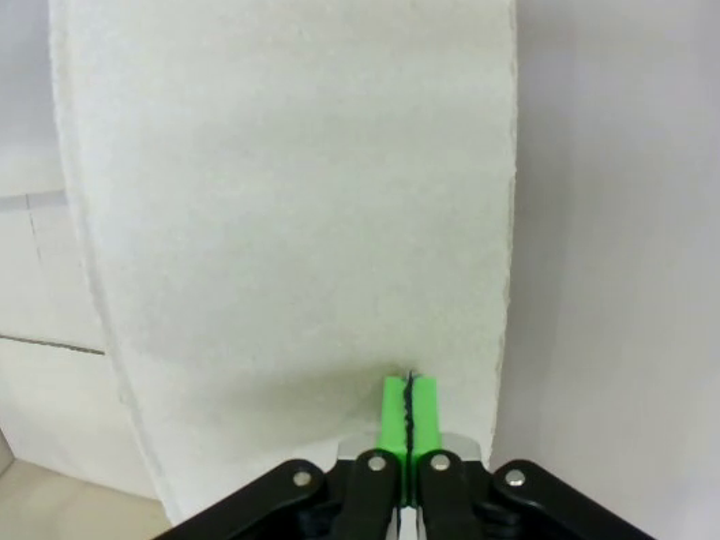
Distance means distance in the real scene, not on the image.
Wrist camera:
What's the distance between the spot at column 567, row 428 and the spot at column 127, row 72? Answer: About 246 mm
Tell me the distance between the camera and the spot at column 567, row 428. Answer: About 228 mm
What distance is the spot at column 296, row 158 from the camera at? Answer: About 122 mm
